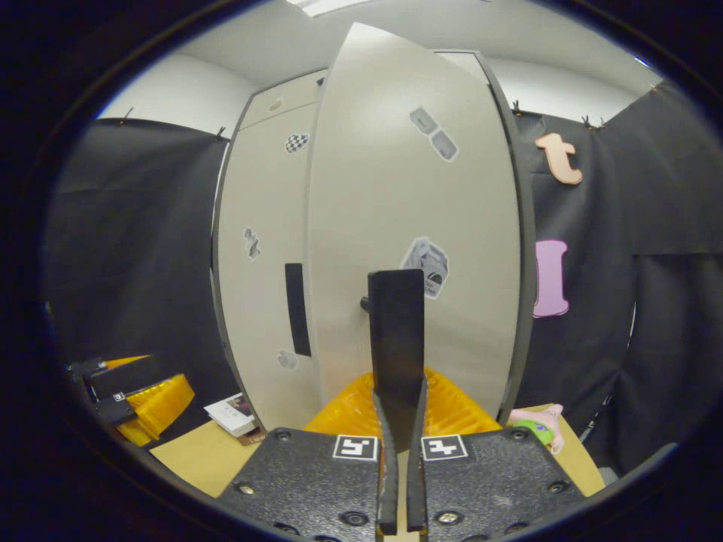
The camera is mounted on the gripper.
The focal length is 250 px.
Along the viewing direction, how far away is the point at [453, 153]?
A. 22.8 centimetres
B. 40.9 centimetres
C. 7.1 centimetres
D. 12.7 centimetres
D
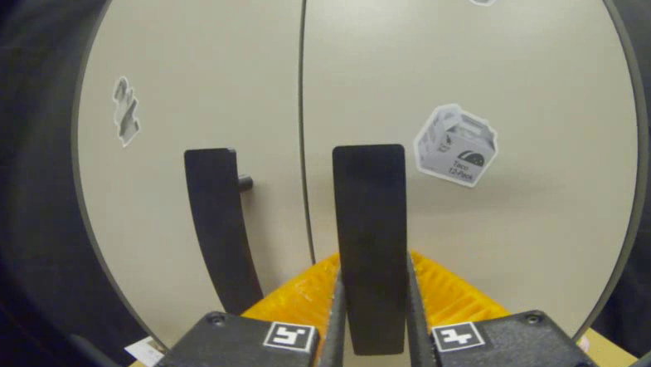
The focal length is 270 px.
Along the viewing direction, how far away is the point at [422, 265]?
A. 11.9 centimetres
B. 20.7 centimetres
A
